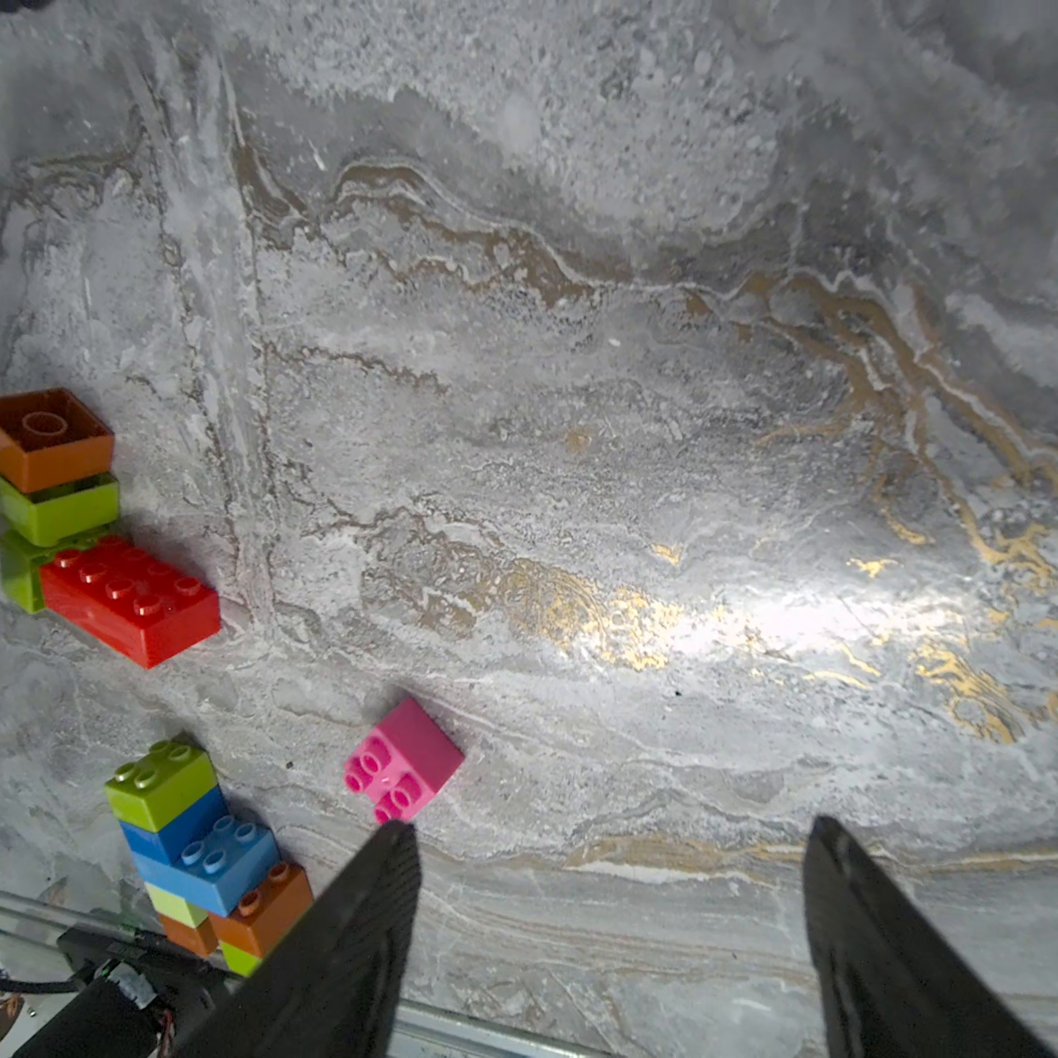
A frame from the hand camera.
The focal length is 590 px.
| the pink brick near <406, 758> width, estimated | 3.5 cm |
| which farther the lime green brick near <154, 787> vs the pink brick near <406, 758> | The lime green brick |
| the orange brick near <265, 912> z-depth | 28.2 cm |
